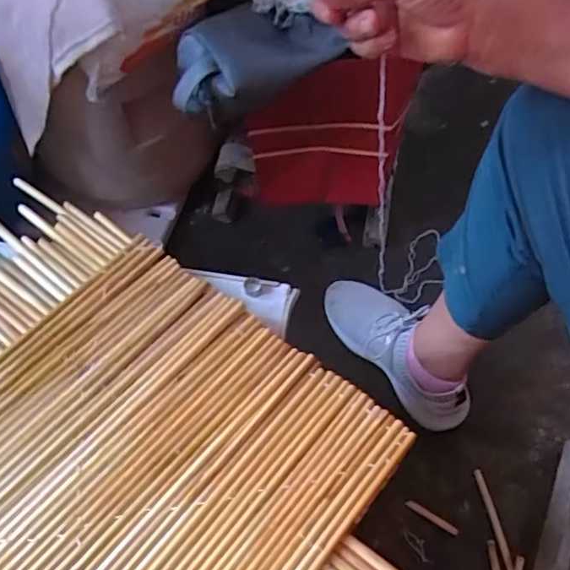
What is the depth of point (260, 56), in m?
0.557
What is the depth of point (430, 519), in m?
0.718
